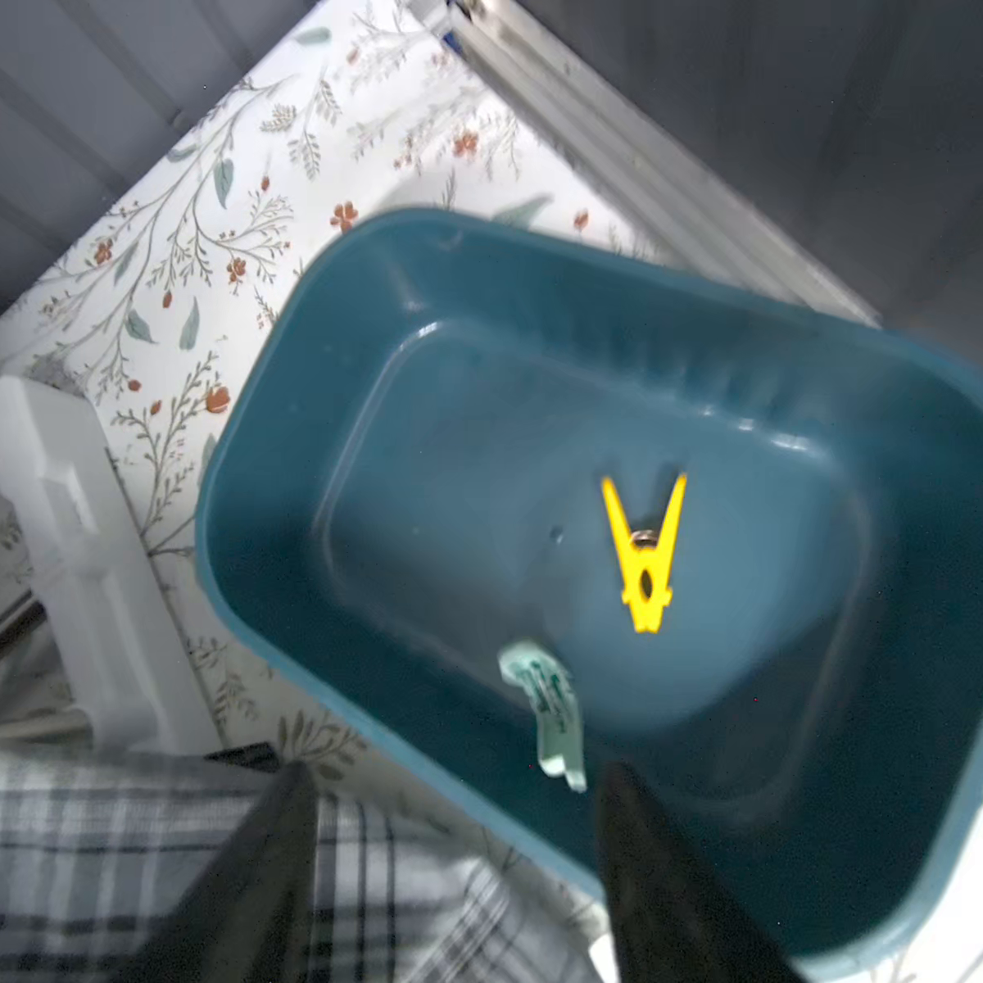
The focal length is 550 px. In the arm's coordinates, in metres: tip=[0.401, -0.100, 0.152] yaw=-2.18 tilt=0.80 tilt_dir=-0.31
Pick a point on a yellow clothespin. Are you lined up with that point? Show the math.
Yellow clothespin: at (645, 561)
Spot straight below the gripper: (560, 725)
Gap right in the image: about 0.035 m
Gap up in the image: about 0.055 m
Image right, in the arm's axes = (cos(yaw), sin(yaw)) = (cos(-2.18), sin(-2.18)) = (-0.572, -0.820)
Image up, in the arm's axes = (-sin(yaw), cos(yaw)) = (0.820, -0.572)
Move = gap right * image right + gap up * image up = 0.035 * (-0.572, -0.820) + 0.055 * (0.820, -0.572) = (0.025, -0.060) m
Target = tip + move = (0.401, -0.100) + (0.025, -0.060) = (0.426, -0.160) m
Length of the move = sqrt(0.025^2 + (-0.060)^2) = 0.065 m
Lined up (within 0.02 m)? 0.065 >= 0.02, so no
